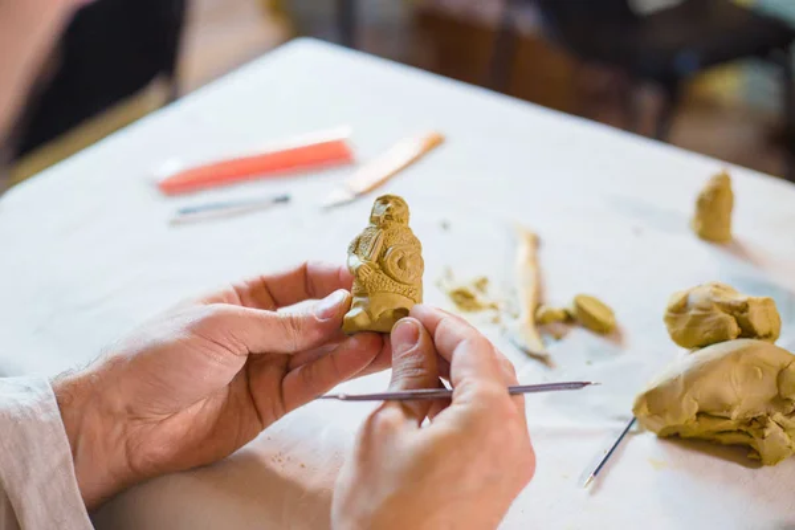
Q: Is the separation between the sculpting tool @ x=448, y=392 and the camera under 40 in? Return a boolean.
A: True
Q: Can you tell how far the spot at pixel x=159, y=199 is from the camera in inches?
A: 38.7
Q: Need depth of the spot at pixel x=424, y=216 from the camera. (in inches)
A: 37.8
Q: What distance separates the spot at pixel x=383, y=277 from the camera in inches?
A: 29.6
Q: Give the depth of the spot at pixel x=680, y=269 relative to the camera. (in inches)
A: 35.7
